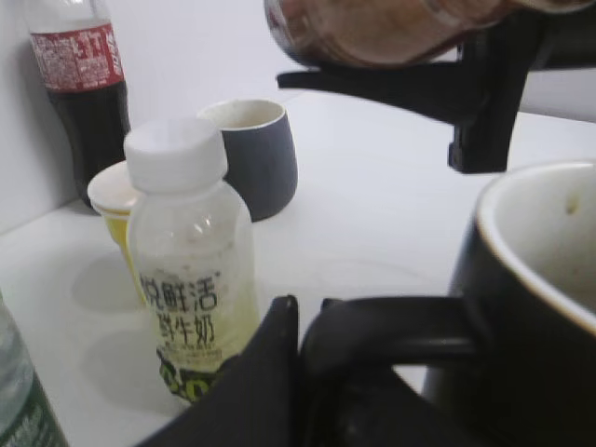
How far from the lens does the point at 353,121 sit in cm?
60.0

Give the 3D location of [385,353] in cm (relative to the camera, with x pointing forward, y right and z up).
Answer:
(7.1, 1.4, -2.3)

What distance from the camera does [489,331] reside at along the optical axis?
0.245 ft

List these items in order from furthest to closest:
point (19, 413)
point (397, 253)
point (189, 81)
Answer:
point (189, 81)
point (397, 253)
point (19, 413)

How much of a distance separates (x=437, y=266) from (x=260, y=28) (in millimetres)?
418

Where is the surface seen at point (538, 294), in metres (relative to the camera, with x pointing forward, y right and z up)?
(0.070, 0.036, -0.013)

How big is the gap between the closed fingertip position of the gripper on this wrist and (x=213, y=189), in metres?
0.091

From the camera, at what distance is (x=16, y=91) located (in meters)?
0.384

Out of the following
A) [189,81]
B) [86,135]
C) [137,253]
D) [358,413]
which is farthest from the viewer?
[189,81]

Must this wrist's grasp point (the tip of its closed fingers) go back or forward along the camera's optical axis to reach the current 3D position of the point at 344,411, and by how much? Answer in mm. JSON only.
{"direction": "back", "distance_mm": 50}

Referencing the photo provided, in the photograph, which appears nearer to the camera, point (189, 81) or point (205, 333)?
point (205, 333)

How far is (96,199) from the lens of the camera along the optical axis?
0.271m

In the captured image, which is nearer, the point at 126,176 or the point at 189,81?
the point at 126,176

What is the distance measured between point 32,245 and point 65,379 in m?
0.165

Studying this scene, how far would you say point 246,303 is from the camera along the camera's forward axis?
219 mm

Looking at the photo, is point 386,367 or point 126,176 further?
point 126,176

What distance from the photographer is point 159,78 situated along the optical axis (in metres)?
0.495

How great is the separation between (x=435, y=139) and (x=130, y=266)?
0.378 metres

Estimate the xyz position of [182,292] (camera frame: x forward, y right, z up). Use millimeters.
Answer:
(194, -49, -36)

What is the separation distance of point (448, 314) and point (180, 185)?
0.424ft

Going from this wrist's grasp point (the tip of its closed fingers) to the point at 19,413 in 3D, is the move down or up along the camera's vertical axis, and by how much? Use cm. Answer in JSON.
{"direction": "down", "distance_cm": 3.8}

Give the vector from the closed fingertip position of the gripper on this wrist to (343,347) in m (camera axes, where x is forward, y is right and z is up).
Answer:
(-0.046, 0.005, 0.009)

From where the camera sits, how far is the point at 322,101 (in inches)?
26.94

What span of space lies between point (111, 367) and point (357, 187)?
0.267m

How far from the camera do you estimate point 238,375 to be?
80 mm

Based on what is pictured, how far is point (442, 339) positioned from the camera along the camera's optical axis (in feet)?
0.237

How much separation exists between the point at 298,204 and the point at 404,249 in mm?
112
